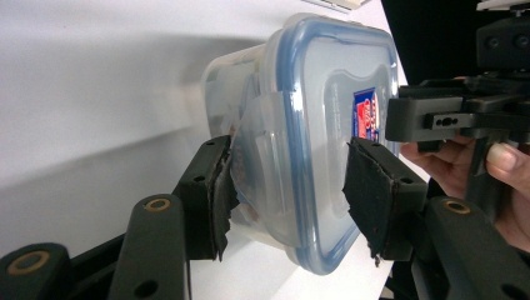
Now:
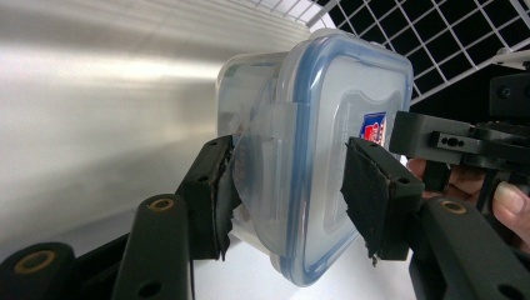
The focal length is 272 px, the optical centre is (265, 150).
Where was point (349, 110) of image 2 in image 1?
moved
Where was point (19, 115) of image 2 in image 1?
out of view
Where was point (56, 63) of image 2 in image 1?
out of view
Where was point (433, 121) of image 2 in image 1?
moved
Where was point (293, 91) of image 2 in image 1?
moved
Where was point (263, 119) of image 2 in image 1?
moved
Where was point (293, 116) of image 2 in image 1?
moved
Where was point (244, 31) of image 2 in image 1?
out of view
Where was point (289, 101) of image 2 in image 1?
moved
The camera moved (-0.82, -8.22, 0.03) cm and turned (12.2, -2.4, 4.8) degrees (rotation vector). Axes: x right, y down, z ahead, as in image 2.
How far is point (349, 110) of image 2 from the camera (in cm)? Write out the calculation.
Match in image 1: it moved, so can't triangulate
Depth ≈ 10.5 cm
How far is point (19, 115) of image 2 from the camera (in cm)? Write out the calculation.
Match in image 1: out of view, so can't triangulate
Depth ≈ 10.1 cm
